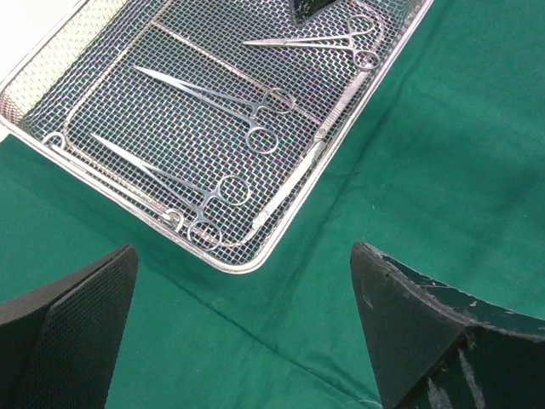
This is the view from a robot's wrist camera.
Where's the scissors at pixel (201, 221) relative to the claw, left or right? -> Left.
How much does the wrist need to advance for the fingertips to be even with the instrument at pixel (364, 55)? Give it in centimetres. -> 28.6 centimetres.
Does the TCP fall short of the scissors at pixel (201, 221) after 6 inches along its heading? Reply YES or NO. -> NO.
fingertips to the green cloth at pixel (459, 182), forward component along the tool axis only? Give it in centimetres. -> 16.4 centimetres.
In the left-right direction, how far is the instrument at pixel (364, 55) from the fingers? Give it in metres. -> 0.126 metres to the right.
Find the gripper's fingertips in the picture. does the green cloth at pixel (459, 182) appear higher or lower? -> Higher.
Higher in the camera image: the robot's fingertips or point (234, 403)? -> The robot's fingertips.
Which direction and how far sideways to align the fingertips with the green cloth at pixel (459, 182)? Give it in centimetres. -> 20.9 centimetres to the right.
